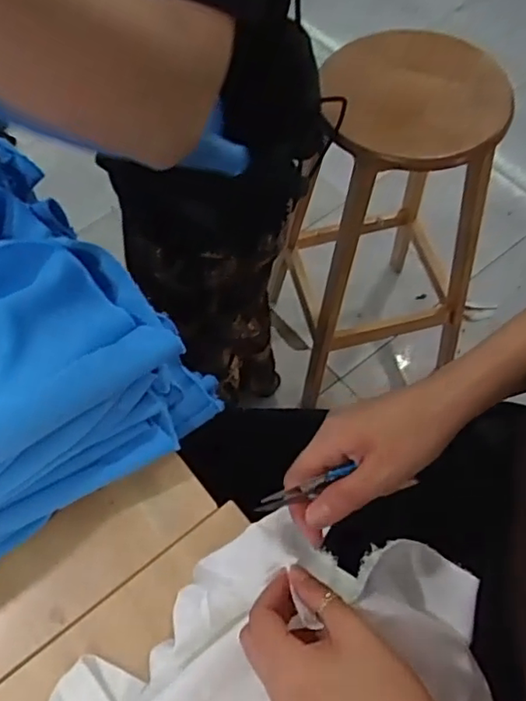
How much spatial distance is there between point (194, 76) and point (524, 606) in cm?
40.9

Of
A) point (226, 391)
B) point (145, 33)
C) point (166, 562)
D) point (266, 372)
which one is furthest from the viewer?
point (266, 372)

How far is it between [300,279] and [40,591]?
99.1 centimetres

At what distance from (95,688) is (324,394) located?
1.038m

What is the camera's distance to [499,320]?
1.500 meters

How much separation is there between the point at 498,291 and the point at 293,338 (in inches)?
21.04

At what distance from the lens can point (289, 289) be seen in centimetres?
145.8

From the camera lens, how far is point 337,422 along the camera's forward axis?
1.222 feet

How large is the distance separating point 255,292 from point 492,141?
38.3cm

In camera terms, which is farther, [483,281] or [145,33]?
[483,281]

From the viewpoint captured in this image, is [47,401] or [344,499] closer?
[344,499]

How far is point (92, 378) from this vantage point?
0.454 meters

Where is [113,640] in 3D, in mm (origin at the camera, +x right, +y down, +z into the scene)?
(-116, 225, 457)

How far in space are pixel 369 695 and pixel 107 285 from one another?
13.76 inches

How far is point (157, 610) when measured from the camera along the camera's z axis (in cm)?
47.0

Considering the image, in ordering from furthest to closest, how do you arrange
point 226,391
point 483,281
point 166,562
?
point 483,281 > point 226,391 > point 166,562

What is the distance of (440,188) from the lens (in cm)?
120.2

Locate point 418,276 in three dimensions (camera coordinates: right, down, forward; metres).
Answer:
(0.397, -0.189, 1.558)

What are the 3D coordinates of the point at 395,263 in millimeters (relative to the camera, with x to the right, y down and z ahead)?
(331, -217, 1519)

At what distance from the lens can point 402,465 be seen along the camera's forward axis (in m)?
0.357

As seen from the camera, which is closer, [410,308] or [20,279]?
[20,279]

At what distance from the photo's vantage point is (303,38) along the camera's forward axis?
722 millimetres

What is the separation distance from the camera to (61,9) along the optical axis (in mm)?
258
